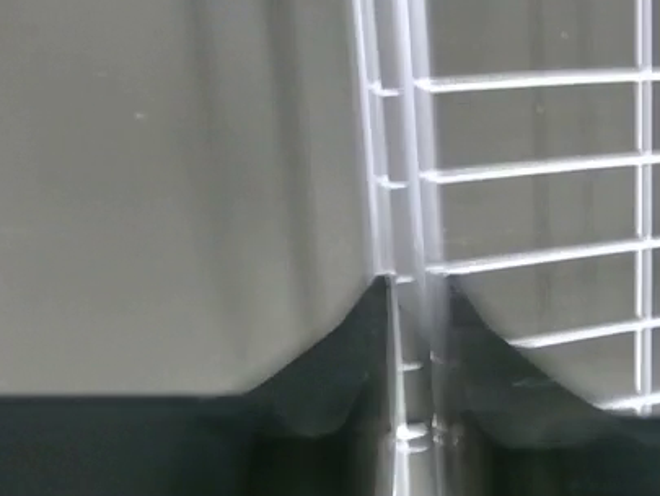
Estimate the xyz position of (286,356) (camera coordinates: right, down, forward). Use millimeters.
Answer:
(-15, 37, 227)

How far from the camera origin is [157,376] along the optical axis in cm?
22.3

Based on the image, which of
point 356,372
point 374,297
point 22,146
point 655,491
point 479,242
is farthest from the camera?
point 479,242

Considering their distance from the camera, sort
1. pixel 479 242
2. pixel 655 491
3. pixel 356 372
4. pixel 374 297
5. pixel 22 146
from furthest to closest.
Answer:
pixel 479 242
pixel 22 146
pixel 374 297
pixel 356 372
pixel 655 491

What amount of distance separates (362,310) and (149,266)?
0.114m

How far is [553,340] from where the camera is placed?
240mm

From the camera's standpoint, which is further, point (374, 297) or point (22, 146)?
point (22, 146)

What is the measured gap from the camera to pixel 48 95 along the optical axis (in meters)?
0.197

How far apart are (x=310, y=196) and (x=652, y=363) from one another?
159mm

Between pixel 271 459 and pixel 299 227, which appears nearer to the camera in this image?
pixel 271 459

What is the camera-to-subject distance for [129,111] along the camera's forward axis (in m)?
0.201

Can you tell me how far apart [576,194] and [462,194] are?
0.150ft

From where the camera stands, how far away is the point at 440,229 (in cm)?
22.3

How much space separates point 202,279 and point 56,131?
0.063 metres

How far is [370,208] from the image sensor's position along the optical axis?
0.219 m

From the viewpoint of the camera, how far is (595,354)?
0.246 metres

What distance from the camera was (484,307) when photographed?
23.4 cm

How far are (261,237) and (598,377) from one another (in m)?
0.146

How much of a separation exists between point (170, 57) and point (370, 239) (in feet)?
0.284

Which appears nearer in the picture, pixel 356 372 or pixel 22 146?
pixel 356 372

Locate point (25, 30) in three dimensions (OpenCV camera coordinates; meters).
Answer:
(-0.088, -0.063, 0.192)

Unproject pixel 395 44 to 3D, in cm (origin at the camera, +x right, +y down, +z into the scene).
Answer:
(2.1, -6.5, 20.0)

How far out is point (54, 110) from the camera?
19.9 centimetres
